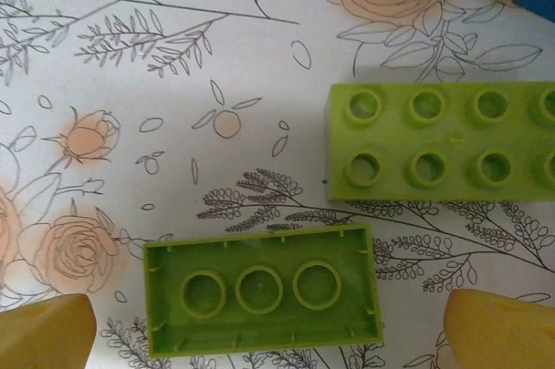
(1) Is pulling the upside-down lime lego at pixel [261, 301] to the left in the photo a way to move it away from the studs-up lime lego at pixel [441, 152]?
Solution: yes
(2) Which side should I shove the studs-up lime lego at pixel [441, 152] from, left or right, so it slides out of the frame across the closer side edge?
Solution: left
